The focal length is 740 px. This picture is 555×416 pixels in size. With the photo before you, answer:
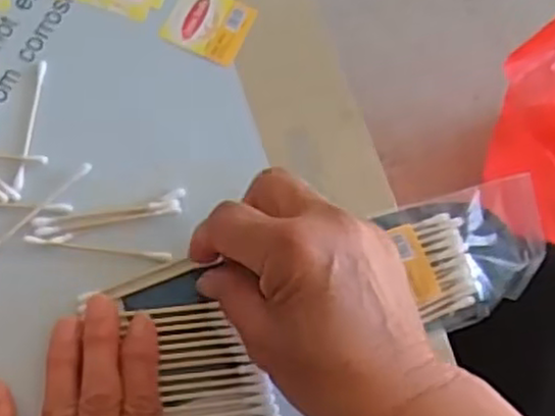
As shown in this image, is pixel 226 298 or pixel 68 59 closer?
pixel 226 298

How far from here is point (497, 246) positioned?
39.1 centimetres

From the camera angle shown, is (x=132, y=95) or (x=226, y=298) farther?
(x=132, y=95)

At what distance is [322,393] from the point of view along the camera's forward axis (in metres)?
0.283

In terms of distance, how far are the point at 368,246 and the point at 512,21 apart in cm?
76.3

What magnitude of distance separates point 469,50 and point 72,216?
2.395 feet

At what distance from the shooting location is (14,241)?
35.1cm

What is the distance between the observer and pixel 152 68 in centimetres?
39.2

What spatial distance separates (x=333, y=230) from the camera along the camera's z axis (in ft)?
0.959

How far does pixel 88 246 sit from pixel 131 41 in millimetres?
117

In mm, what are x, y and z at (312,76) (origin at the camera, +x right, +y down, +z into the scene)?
(18, -71, 405)

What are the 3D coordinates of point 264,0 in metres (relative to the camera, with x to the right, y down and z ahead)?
(-0.007, -0.116, 0.413)

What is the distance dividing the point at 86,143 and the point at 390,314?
7.02 inches

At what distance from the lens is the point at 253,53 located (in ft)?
1.325

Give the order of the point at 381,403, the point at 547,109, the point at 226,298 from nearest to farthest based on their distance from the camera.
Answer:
the point at 381,403 → the point at 226,298 → the point at 547,109

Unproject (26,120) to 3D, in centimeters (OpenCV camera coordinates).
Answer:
(-13.0, -4.5, 36.9)

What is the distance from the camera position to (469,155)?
915mm

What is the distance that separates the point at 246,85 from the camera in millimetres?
399

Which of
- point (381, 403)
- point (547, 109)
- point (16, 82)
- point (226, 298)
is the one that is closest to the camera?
point (381, 403)

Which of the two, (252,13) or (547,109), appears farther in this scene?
(547,109)

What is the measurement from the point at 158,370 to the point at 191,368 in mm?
16

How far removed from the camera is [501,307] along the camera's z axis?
376mm

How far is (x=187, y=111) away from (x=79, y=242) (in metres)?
0.091
